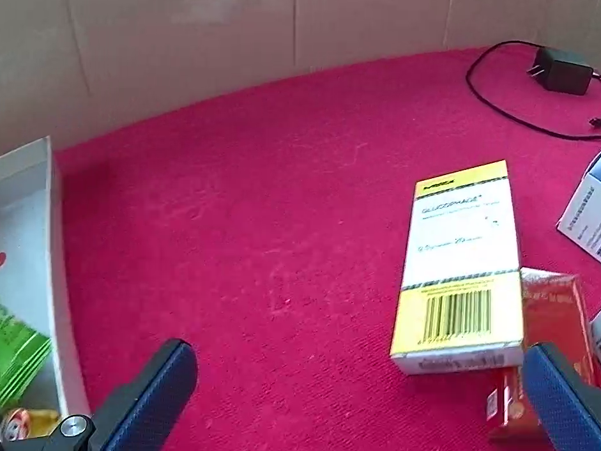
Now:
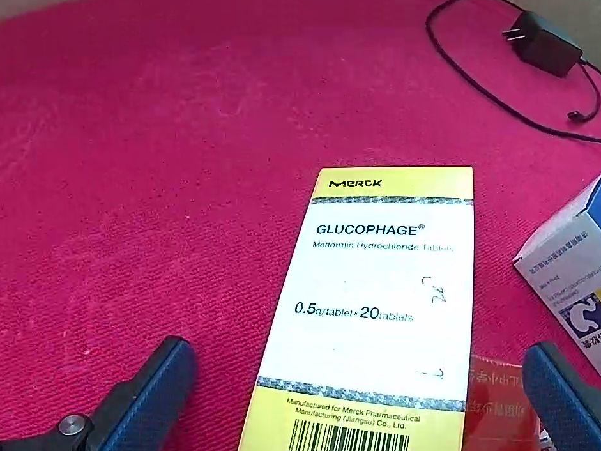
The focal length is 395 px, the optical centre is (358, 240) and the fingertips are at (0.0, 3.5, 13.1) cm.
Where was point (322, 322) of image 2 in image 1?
[434, 252]
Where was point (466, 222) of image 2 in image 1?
[505, 188]
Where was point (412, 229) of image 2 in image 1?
[475, 198]
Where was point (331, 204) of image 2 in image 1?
[427, 198]
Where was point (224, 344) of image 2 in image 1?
[377, 285]
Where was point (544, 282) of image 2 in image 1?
[579, 233]
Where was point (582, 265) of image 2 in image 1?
[599, 212]
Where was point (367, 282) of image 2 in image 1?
[455, 227]
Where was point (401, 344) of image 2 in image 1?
[478, 251]
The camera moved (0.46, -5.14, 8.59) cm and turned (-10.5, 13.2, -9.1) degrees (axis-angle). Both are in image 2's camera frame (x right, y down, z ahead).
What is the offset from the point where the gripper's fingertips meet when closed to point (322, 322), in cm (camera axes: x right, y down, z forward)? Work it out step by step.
In image 1: (434, 252)
Lens distortion: small
Without the rotation = (434, 252) rotated by (10.5, -13.2, 9.1) degrees = (345, 184)
Disparity in y = 184 − 322 = -138 px
Pixels from centre = 184 − 240 = -56 px
Depth = (focal length × move down − pixels from centre × move ahead) / disparity = (395 × (-5.14) − (-56) × 8.59) / (-138) = (-2030.3 − (-481.04)) / (-138) = -1549.26 / (-138) = 11.2 cm
Right of the camera = (x − centre x) × depth / focal length = (322 − 358) × 11.2 / 395 = -1.0 cm
Down from the camera = (y − centre y) × depth / focal length = (322 − 240) × 11.2 / 395 = 2.3 cm
From the fingertips = (right, down, depth) − fingertips = (-1.0, 2.3, 11.2) − (0.0, 3.5, 13.1) = (-1.0, -1.2, -1.9) cm
If I closed now, would that point be between the fingertips? maybe
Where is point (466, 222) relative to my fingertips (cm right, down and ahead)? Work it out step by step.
In image 1: (505, 188)
Lens distortion: small
Without the rotation = (505, 188) rotated by (10.5, -13.2, 9.1) degrees = (423, 134)
Disparity in y = 134 − 222 = -88 px
Pixels from centre = 134 − 240 = -106 px
Depth = (focal length × move down − pixels from centre × move ahead) / disparity = (395 × (-5.14) − (-106) × 8.59) / (-88) = (-2030.3 − (-910.54)) / (-88) = -1119.76 / (-88) = 12.7 cm
Right of the camera = (x − centre x) × depth / focal length = (466 − 358) × 12.7 / 395 = 3.5 cm
Down from the camera = (y − centre y) × depth / focal length = (222 − 240) × 12.7 / 395 = -0.6 cm
From the fingertips = (right, down, depth) − fingertips = (3.5, -0.6, 12.7) − (0.0, 3.5, 13.1) = (3.5, -4.1, -0.4) cm
If I closed now, would that point be between the fingertips? no
